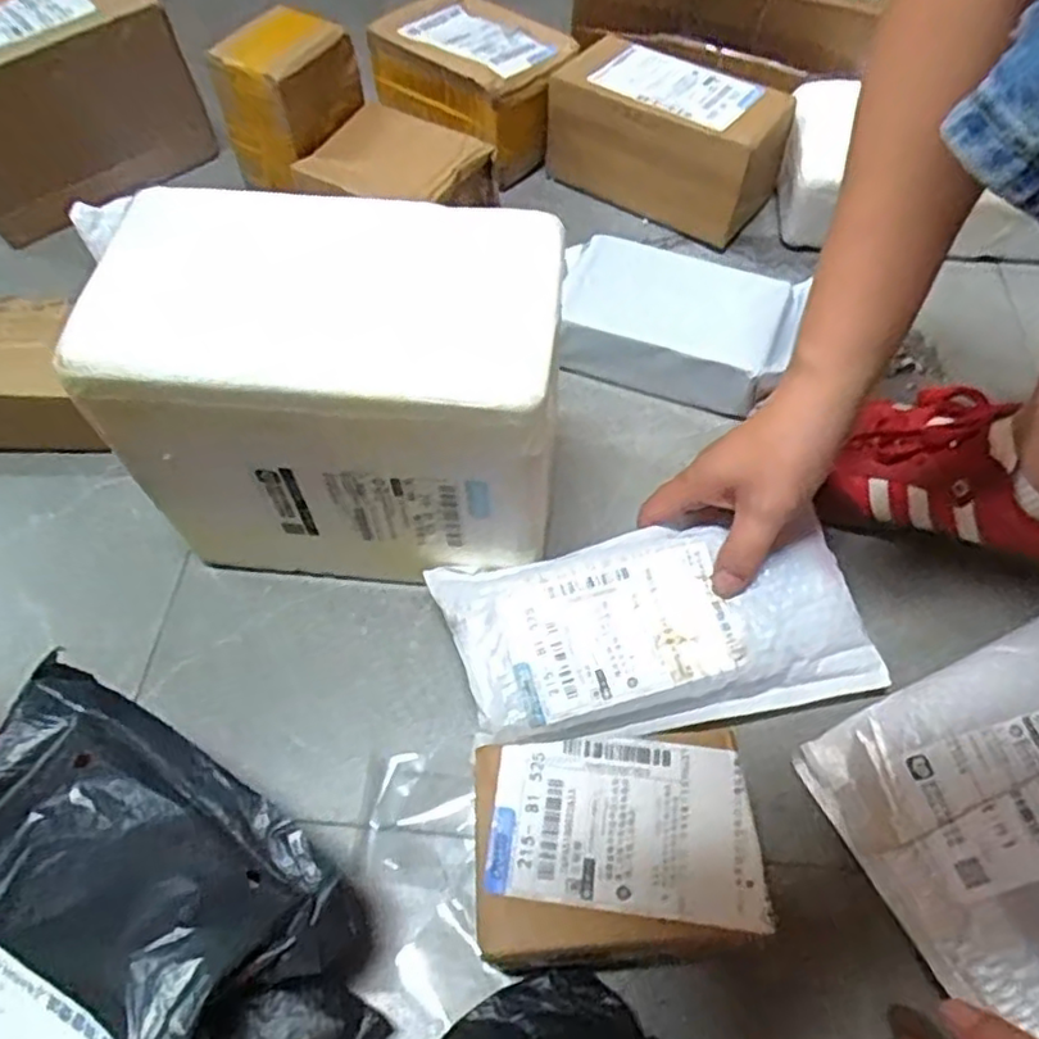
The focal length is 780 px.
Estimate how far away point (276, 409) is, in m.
0.402
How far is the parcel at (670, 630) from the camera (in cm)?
45.7
